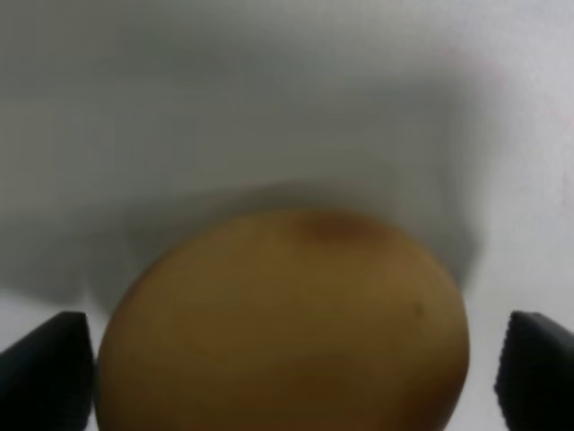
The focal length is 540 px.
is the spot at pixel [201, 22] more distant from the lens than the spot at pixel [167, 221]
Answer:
No.
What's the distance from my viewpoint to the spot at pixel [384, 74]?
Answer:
10.6 cm.
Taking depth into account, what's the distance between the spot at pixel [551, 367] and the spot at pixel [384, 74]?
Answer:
6.3 cm.
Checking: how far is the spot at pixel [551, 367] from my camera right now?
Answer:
10.1 cm.
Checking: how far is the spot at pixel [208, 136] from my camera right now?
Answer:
11.2 cm.
